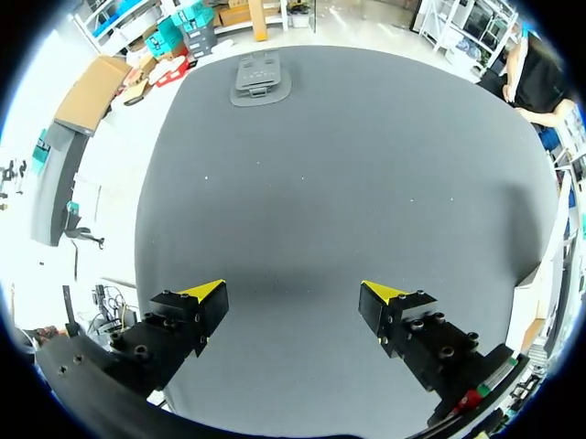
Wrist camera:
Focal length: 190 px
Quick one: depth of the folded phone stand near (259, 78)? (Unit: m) Approx. 0.196 metres.
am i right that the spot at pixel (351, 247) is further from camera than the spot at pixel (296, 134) No.
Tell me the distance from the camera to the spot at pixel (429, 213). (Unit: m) Approx. 0.168 metres.
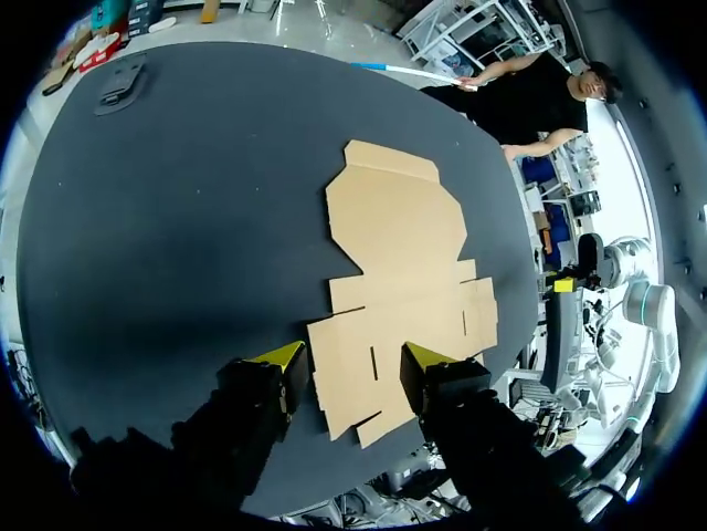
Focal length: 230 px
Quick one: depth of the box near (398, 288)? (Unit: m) Approx. 0.288 metres.
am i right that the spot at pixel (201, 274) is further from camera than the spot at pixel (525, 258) No.
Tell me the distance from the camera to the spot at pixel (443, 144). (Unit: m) Approx. 0.413 metres.
